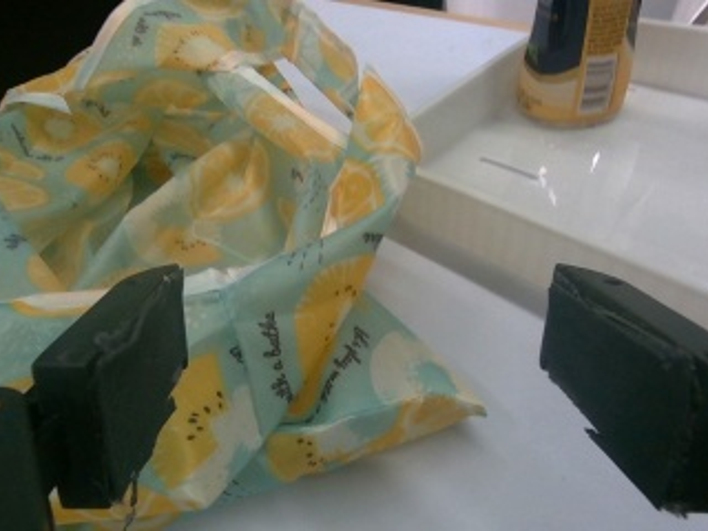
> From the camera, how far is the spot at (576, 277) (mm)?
90 mm
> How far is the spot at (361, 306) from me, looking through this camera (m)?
0.179 m
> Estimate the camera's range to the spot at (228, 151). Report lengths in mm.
223 mm
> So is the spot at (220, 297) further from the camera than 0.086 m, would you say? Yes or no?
Yes
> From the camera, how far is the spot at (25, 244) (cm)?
15.6 cm
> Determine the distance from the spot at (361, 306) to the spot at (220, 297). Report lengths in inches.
2.3 in
